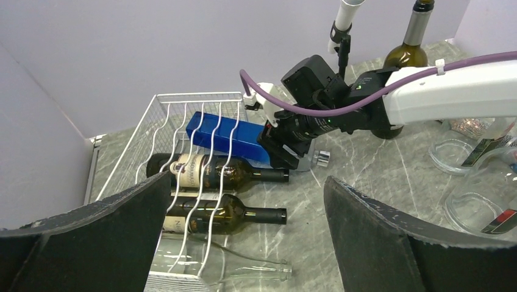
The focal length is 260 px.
Q: What lateral offset do the fingertips have to make up to be aligned with the dark green wine bottle near (x=241, y=173)?
A: 2.8 centimetres left
Q: In the direction the gripper is pointing, how far off is the dark green wine bottle near (x=241, y=173)?
A: 21.2 centimetres
